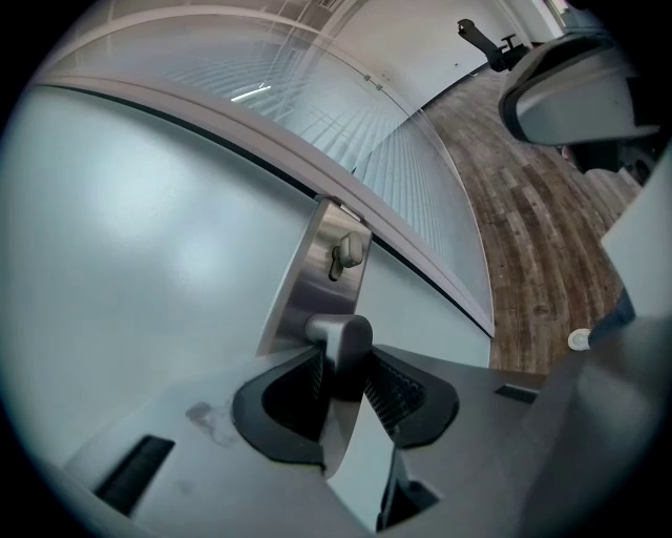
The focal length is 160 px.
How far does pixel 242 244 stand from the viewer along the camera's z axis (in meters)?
0.14

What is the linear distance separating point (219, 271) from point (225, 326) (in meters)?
0.05

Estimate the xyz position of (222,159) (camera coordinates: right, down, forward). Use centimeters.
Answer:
(-13.7, -12.8, 14.0)

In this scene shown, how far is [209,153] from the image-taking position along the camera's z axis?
132mm

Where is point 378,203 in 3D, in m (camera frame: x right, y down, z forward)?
(0.061, -0.099, 0.230)

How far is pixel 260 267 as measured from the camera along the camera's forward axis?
148mm

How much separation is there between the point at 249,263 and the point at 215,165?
0.413 ft

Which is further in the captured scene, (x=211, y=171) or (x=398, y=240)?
(x=398, y=240)

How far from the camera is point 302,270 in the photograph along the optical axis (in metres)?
0.13

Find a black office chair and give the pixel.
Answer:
[485,43]

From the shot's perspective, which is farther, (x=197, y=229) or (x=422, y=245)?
(x=422, y=245)

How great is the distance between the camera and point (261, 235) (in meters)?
0.15

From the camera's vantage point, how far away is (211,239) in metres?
0.13

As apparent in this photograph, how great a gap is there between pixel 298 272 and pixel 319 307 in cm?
3.5

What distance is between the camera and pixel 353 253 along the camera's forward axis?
0.448 ft

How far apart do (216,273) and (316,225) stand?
102 millimetres

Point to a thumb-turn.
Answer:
[347, 252]

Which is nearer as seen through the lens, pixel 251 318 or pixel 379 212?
pixel 251 318

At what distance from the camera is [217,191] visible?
0.14 metres
